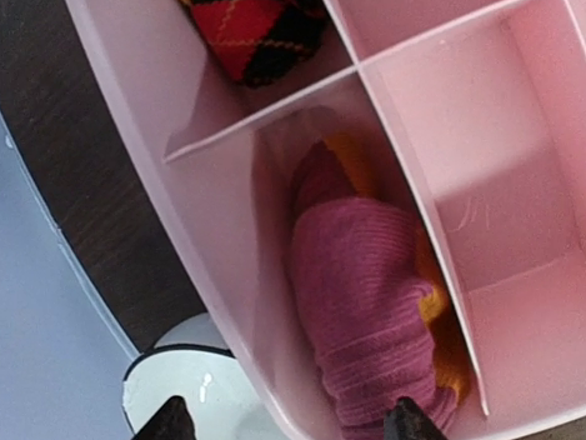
Is the spot at 390,438 more than 20 cm from where the picture was taken?
(a) Yes
(b) No
=> b
Estimate, in the real 3D scene, the distance from the spot at 390,438 to the spot at 511,164.
(a) 7.4 cm
(b) 19.9 cm
(c) 12.1 cm
(d) 32.8 cm
=> c
depth check: the spot at 456,170 vs the spot at 295,348, which is farther
(a) the spot at 456,170
(b) the spot at 295,348
=> a
What's the depth to the spot at 394,306?
(a) 11.3 cm
(b) 7.8 cm
=> a
How far apart are the spot at 456,170 and the spot at 315,339 in real space, point to point?
(a) 9.1 cm
(b) 1.8 cm
(c) 5.3 cm
(d) 3.1 cm
=> a
How far is the spot at 460,80 to the spot at 394,306?
(a) 5.5 cm
(b) 3.1 cm
(c) 9.6 cm
(d) 16.9 cm
=> c
Out of the spot at 315,339 and the spot at 511,164, which is closer in?
(a) the spot at 315,339
(b) the spot at 511,164
=> a
